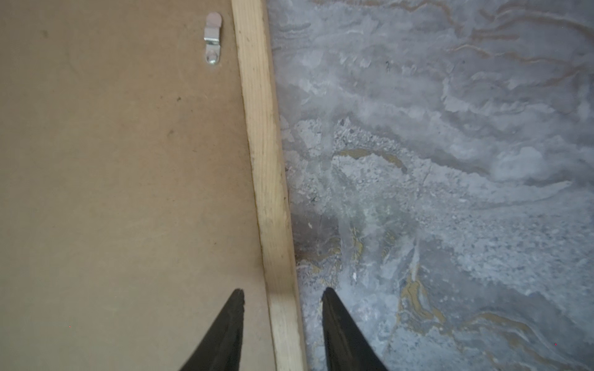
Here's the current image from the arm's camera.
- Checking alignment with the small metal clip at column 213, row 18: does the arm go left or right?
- Left
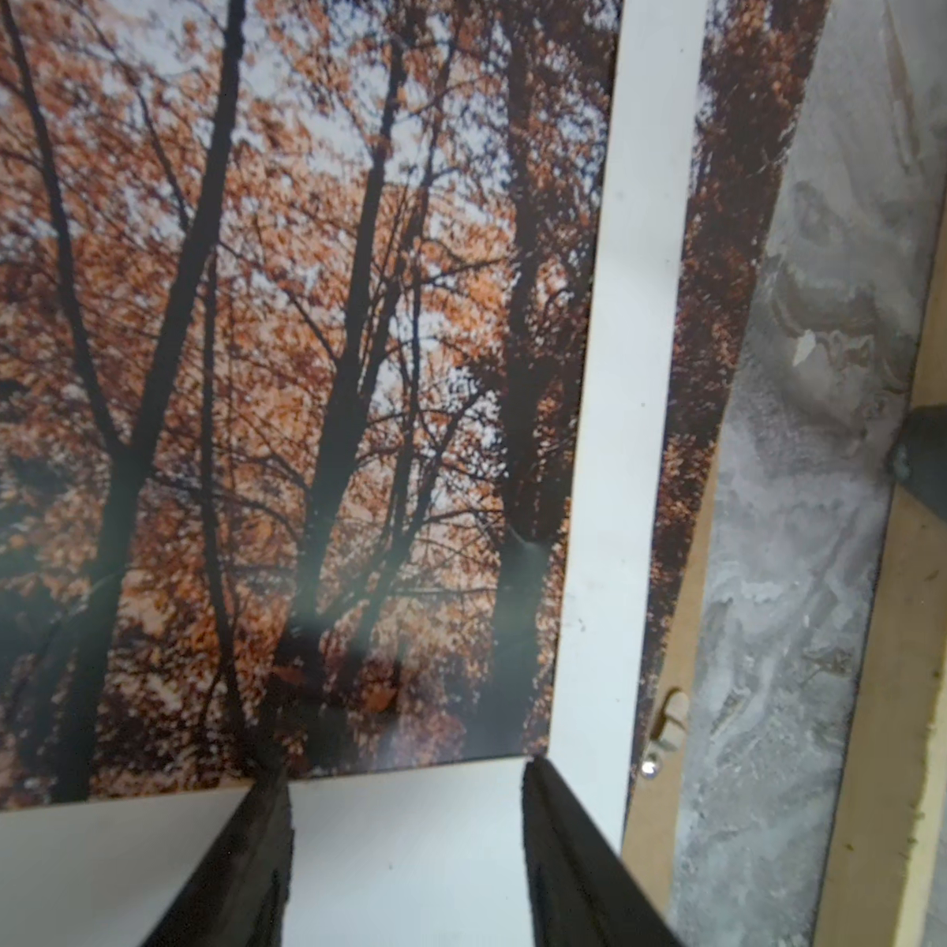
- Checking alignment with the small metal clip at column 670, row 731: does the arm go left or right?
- Right
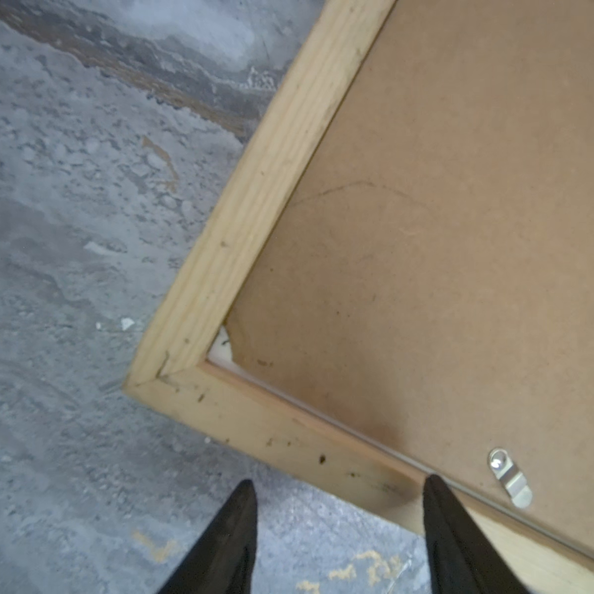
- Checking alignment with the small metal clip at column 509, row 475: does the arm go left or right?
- Right
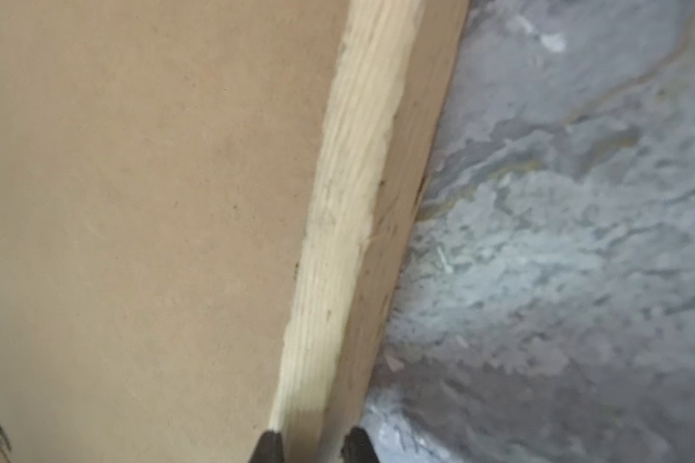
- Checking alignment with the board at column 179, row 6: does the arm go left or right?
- Left
